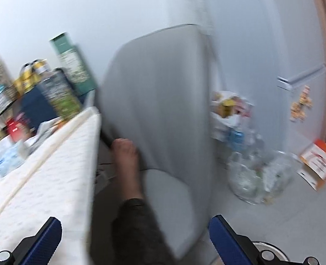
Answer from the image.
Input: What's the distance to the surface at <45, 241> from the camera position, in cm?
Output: 7.0
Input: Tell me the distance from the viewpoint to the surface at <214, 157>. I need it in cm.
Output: 37.1
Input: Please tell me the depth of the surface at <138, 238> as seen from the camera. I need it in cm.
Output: 38.4
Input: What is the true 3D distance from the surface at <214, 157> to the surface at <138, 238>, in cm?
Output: 25.4
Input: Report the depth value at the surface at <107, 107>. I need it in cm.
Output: 64.4
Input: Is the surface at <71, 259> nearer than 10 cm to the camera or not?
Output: No
